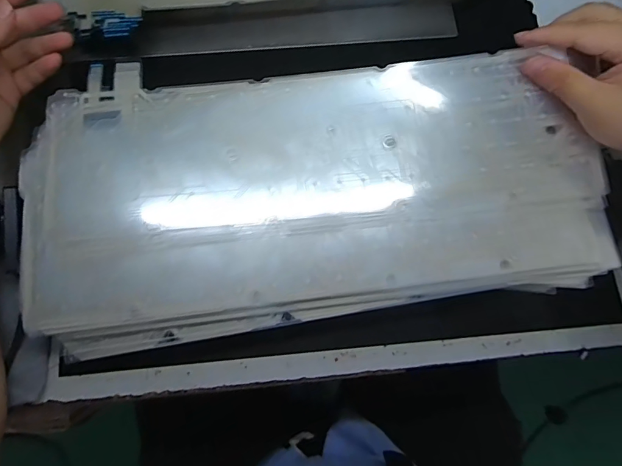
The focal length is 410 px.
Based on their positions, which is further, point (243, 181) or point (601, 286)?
point (601, 286)

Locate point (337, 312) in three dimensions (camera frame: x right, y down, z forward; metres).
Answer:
(0.019, 0.059, 0.321)

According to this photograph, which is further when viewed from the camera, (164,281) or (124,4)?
(124,4)

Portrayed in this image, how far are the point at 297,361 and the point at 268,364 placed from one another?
0.024 metres

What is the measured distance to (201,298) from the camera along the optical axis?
301mm

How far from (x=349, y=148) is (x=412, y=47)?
6.80 inches

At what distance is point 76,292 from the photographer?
29.3 centimetres

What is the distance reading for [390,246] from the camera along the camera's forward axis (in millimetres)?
312

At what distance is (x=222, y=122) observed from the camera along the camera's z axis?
0.317 meters

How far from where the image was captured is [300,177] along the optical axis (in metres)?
0.317

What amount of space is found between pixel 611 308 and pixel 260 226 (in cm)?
32.0

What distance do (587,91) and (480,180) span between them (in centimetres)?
9.5

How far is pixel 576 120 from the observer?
324mm

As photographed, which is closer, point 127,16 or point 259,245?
point 259,245

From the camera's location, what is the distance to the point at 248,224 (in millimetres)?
307

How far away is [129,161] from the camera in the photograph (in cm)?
30.6

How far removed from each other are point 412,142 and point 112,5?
29.8 cm

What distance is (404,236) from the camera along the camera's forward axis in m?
0.316

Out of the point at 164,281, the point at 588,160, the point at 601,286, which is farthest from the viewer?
the point at 601,286

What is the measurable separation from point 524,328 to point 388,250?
18.4cm

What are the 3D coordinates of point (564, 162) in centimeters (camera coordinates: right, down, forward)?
(19.9, -5.7, 33.2)

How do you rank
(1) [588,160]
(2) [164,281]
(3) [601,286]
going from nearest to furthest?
1. (2) [164,281]
2. (1) [588,160]
3. (3) [601,286]

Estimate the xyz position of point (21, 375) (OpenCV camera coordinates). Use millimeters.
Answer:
(-230, 112, 320)
